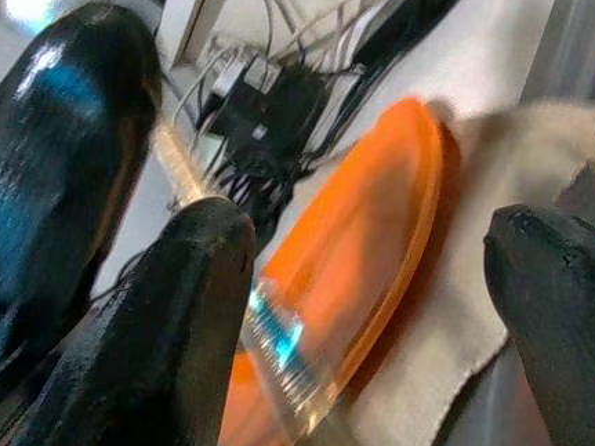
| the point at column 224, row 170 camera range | 74.5 centimetres |
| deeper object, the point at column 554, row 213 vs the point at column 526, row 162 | the point at column 526, row 162 |
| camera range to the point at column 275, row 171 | 66.6 centimetres |
